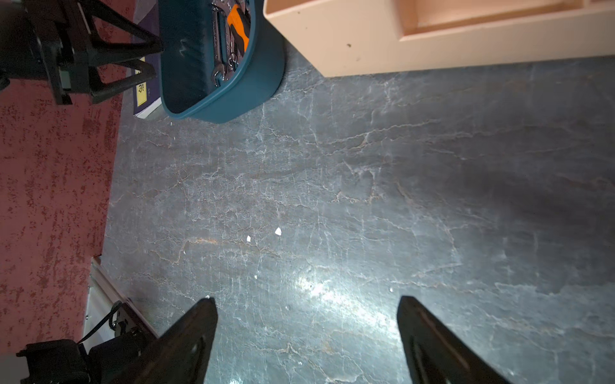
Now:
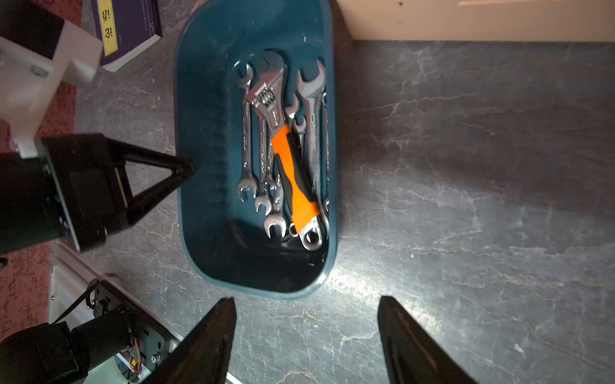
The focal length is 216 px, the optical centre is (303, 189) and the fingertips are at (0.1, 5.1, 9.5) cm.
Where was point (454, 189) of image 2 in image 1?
[429, 218]
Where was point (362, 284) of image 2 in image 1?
[343, 319]
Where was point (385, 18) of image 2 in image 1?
[343, 57]
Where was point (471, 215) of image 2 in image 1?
[449, 246]
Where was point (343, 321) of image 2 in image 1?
[326, 359]
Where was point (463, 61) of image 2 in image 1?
[428, 89]
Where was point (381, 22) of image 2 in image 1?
[342, 61]
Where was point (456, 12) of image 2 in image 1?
[404, 47]
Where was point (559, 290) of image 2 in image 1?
[559, 339]
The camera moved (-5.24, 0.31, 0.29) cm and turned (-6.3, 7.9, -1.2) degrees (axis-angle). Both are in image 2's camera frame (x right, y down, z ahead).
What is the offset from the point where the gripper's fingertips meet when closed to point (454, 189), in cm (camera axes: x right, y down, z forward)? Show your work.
Match in image 1: (429, 218)
Lens distortion: small
Without the rotation = (429, 218) rotated by (6.3, -7.9, 1.2) degrees = (391, 195)
Disparity in x = 391 - 454 = -63 px
Pixels from centre = 391 - 303 = 88 px
Depth = (focal length * move right - pixels from centre * move ahead) / disparity = (216 * (-5.24) - 88 * 0.29) / (-63) = (-1131.84 - 25.52) / (-63) = -1157.36 / (-63) = 18.4 cm
Right of the camera = (x - centre x) * depth / focal length = (454 - 303) * 18.4 / 216 = 12.9 cm
Down from the camera = (y - centre y) * depth / focal length = (189 - 189) * 18.4 / 216 = 0.0 cm
Offset = (right, down, depth) - fingertips = (12.9, 0.0, 18.4) - (0.1, 5.1, 9.5) = (12.8, -5.1, 8.9) cm
If I closed now, would that point be between the fingertips? no
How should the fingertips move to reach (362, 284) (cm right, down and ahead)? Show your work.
Match in image 1: (343, 319)
Lens distortion: small
Without the rotation = (343, 319) rotated by (6.3, -7.9, 1.2) degrees = (309, 287)
Disparity in x = 309 - 362 = -53 px
Pixels from centre = 309 - 303 = 6 px
Depth = (focal length * move right - pixels from centre * move ahead) / disparity = (216 * (-5.24) - 6 * 0.29) / (-53) = (-1131.84 - 1.74) / (-53) = -1133.58 / (-53) = 21.4 cm
Right of the camera ≈ 5.8 cm
Down from the camera ≈ 8.8 cm
Offset = (right, down, depth) - fingertips = (5.8, 8.8, 21.4) - (0.1, 5.1, 9.5) = (5.7, 3.7, 11.9) cm
If I closed now, would that point be between the fingertips? no
